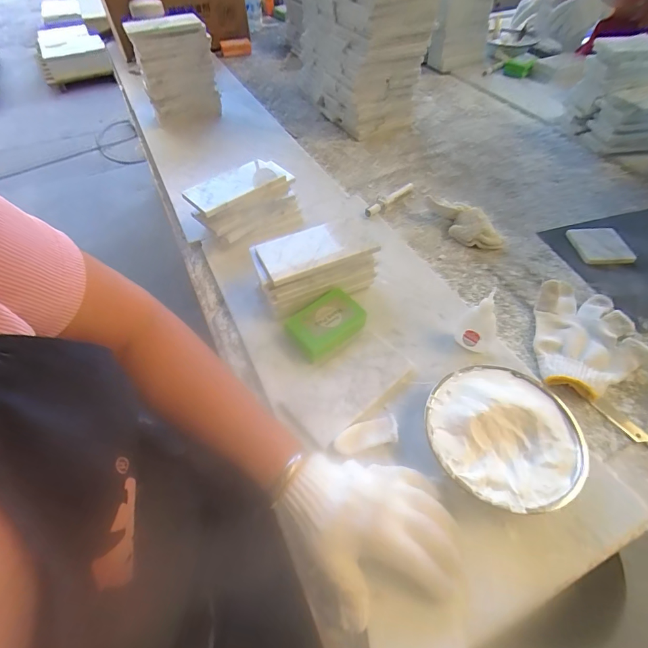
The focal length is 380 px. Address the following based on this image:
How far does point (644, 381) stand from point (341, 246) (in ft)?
1.33

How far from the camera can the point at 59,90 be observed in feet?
6.72

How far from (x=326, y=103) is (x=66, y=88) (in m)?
2.00

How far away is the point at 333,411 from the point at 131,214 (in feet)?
6.11

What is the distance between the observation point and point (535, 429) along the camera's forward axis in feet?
1.24

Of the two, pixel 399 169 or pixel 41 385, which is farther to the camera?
pixel 399 169

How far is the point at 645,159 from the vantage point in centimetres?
72.2

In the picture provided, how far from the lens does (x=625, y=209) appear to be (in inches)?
26.53

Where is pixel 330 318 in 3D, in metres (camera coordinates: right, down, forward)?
(0.009, -0.007, 0.476)

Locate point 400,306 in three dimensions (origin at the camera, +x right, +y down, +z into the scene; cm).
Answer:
(10.5, -2.4, 52.2)

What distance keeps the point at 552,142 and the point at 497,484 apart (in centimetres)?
78.3

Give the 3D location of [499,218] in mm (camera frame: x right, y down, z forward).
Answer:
(305, -183, 660)

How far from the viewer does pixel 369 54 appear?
675mm

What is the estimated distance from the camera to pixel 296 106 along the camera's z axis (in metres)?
0.89

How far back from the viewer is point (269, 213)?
23.84 inches

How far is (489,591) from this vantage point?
0.33 metres

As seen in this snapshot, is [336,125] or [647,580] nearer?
[336,125]

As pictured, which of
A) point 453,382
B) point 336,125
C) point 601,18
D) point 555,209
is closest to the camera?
point 453,382

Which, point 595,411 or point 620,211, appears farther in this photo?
point 620,211

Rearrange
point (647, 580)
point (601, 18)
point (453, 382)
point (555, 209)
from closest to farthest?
point (453, 382) → point (555, 209) → point (647, 580) → point (601, 18)

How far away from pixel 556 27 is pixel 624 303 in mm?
1013

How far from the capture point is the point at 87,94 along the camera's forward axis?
6.435ft

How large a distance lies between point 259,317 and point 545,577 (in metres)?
0.41
